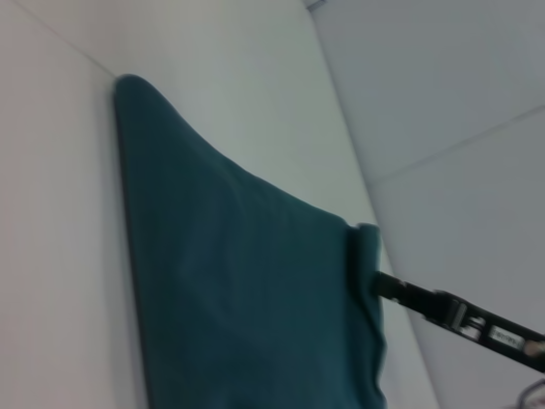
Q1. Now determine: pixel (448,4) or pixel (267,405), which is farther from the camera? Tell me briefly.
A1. It's pixel (448,4).

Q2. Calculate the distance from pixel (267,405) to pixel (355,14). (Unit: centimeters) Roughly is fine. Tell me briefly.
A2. roughly 94 centimetres

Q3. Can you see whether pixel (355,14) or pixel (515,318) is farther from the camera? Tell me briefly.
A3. The farther one is pixel (355,14).

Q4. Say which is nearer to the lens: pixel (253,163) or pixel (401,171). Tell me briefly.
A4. Pixel (253,163), by the look of it.

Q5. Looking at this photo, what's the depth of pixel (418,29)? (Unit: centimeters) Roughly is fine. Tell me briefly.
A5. Approximately 109 centimetres.

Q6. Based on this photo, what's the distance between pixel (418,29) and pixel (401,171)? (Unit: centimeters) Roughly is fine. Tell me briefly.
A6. Straight line: 26 centimetres.

